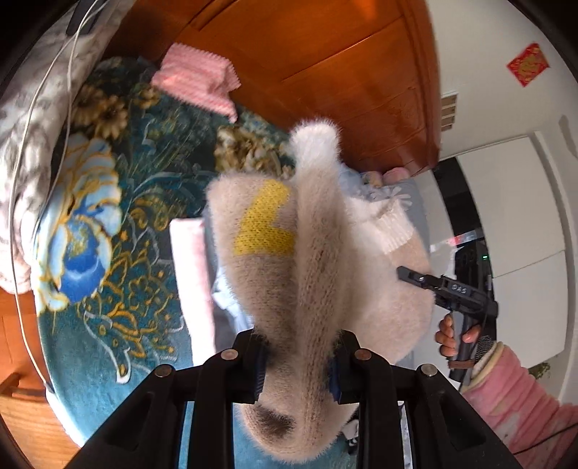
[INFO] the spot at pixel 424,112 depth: 25.3 inches.
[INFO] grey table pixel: Grey table not visible.
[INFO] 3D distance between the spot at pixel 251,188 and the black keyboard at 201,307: Not in this picture.
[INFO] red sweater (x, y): No red sweater visible.
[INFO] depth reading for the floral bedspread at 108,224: 7.7 inches.
